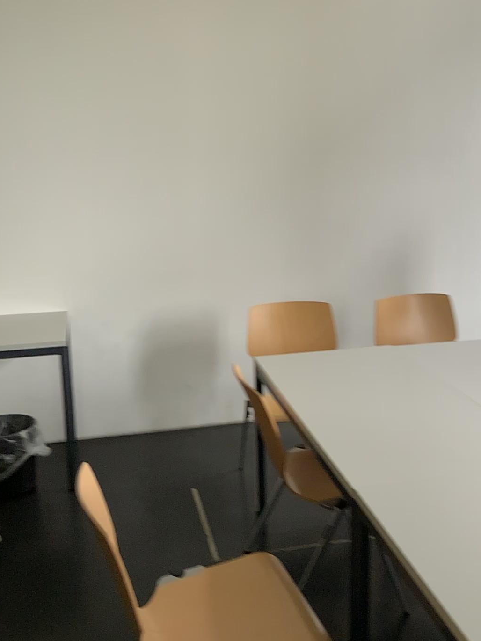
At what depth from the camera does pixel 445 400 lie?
2497mm

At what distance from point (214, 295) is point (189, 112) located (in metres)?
0.97

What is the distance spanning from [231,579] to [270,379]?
2.83 ft

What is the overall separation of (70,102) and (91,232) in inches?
25.7

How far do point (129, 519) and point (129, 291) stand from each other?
1.27 m

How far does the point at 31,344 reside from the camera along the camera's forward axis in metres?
3.55

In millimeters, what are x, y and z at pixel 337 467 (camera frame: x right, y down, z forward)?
(258, 393, 2013)

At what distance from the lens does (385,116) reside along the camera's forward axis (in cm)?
406

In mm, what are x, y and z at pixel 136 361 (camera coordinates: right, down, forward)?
(-564, 225, 4086)

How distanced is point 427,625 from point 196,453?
5.60 feet

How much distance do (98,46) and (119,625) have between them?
264 centimetres

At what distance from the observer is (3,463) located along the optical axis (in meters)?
3.49

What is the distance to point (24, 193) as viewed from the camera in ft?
12.3

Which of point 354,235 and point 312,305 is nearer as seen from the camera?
point 312,305

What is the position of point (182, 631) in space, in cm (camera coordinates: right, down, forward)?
(-14, 76, 184)

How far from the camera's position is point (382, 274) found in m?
4.25

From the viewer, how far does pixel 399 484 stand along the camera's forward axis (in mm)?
1892

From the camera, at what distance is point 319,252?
415 centimetres

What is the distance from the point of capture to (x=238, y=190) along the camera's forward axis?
157 inches
